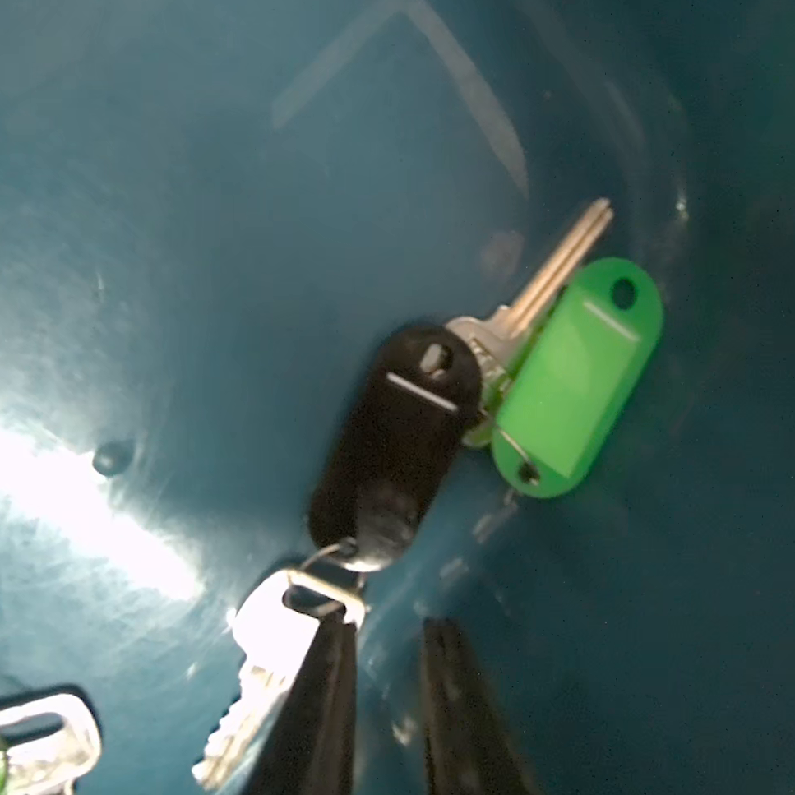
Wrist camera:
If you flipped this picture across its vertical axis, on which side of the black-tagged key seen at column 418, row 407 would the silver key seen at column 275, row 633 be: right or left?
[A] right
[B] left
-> A
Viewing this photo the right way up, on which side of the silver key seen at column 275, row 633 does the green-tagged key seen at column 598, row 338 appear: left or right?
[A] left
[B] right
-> B
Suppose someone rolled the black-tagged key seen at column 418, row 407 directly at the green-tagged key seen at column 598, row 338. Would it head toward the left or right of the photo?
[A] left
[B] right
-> B
